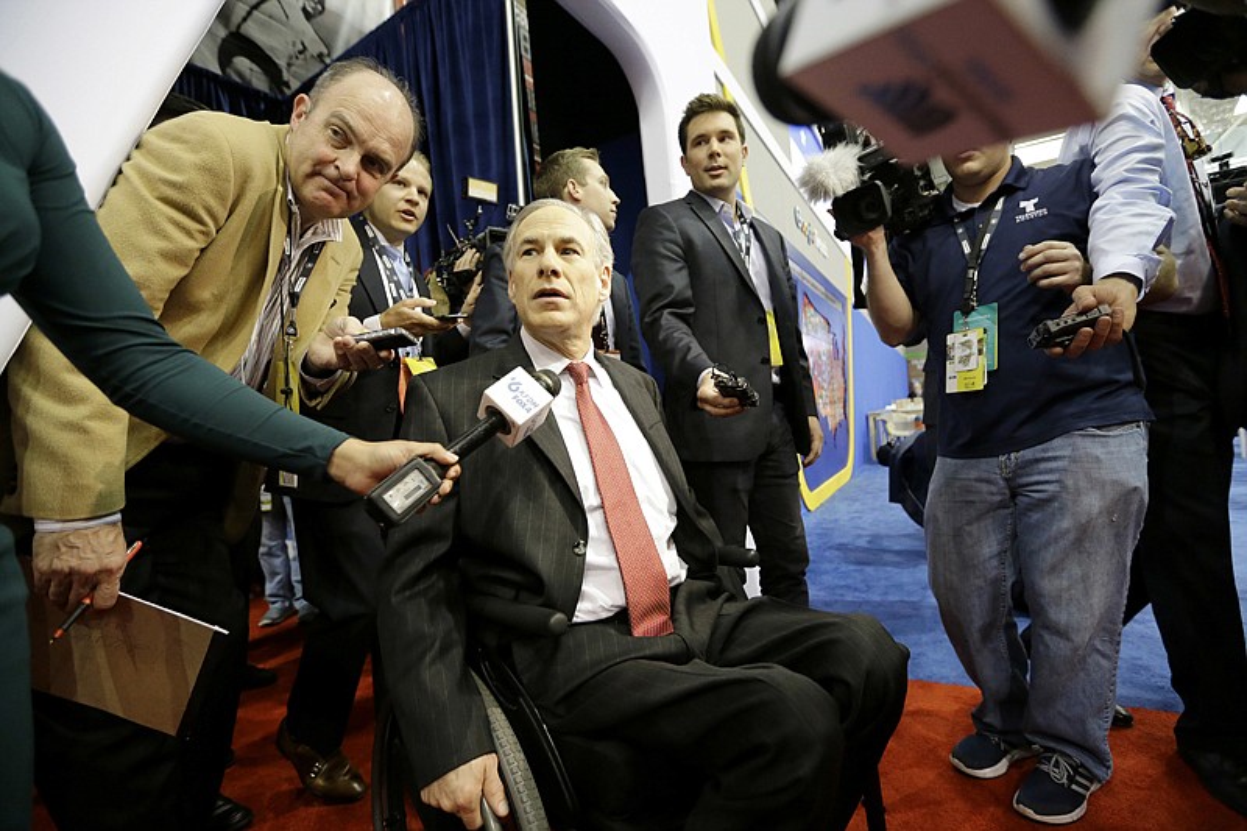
the notepad width (real) (m): 0.17
the cameraman in navy polo shirt width (real) (m): 0.46
the brown dress shoe width (real) (m): 0.12
nearer of the brown dress shoe and the notepad: notepad
